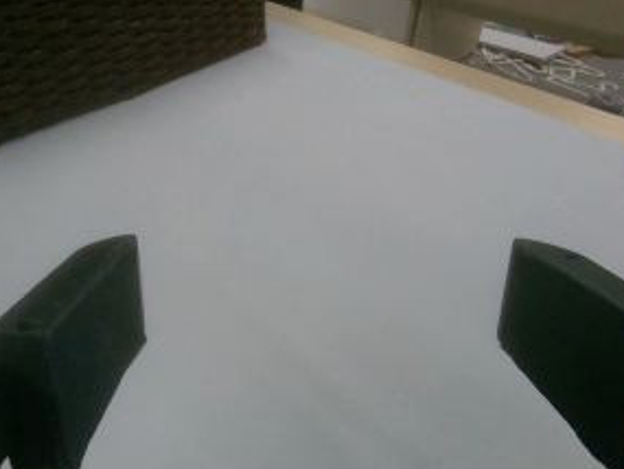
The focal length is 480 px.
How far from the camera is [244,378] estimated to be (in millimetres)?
226

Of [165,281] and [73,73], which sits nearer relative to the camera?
[165,281]

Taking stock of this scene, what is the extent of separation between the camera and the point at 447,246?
0.990ft

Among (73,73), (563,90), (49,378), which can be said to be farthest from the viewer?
(563,90)

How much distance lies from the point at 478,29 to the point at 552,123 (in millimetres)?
1999

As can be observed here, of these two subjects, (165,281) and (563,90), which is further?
(563,90)

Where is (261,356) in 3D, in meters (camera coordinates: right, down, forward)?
(-0.025, 0.060, 0.236)

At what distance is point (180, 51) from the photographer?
0.443 m

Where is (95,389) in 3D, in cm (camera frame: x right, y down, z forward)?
(-3.6, 2.6, 7.7)

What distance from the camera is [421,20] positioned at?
1.761 meters

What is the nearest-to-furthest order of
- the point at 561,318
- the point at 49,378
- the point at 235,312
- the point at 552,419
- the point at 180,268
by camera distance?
the point at 49,378, the point at 561,318, the point at 552,419, the point at 235,312, the point at 180,268

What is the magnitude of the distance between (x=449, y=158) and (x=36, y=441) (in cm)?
35.3

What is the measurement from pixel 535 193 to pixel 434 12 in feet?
5.322

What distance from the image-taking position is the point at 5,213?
0.980ft

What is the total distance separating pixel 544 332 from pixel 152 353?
0.627 feet

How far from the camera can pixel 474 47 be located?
219.2cm

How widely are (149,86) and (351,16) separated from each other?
6.145ft

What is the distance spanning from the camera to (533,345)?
9.4 cm

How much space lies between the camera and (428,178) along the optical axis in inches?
13.94

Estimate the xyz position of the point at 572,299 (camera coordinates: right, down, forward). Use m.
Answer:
(0.044, 0.011, 0.084)

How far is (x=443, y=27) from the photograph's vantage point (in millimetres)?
1891

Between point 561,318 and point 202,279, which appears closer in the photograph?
point 561,318

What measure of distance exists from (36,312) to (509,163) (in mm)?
367
